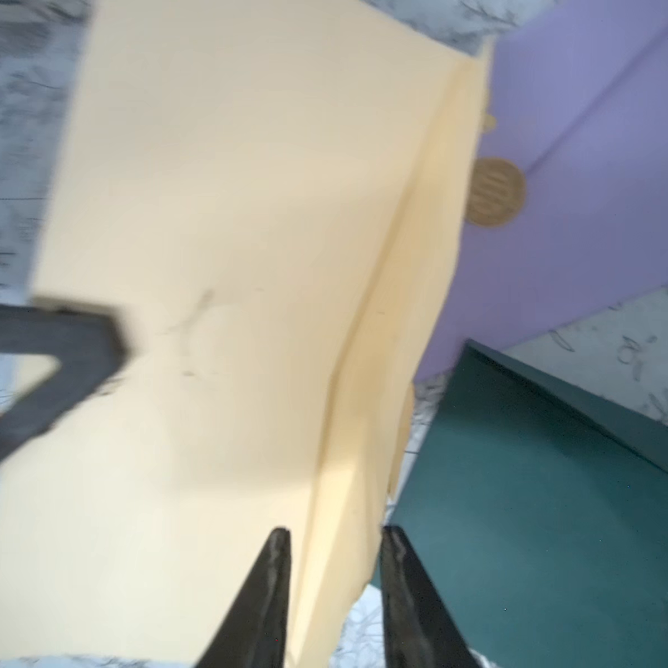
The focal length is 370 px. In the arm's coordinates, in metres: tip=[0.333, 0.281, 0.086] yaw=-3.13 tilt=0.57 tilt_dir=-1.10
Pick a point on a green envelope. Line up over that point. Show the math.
Green envelope: pixel (587, 492)
Where the gripper would land: (381, 466)
Gap right in the picture ≈ 0.078 m
Gap up in the picture ≈ -0.003 m
Picture right, in the arm's axes = (cos(yaw), sin(yaw)) = (cos(-3.13), sin(-3.13)) = (-1.000, -0.012)
Picture up, in the arm's axes = (-sin(yaw), cos(yaw)) = (0.012, -1.000)
Move = gap right × picture right + gap up × picture up = 0.078 × (-1.000, -0.012) + (-0.003) × (0.012, -1.000) = (-0.078, 0.002) m
New position = tip + move = (0.333, 0.281) + (-0.078, 0.002) = (0.255, 0.283) m
Length of the move = √((-0.078)² + 0.002²) = 0.078 m
Already lined up (within 0.02 m)? 0.078 ≥ 0.02, so no
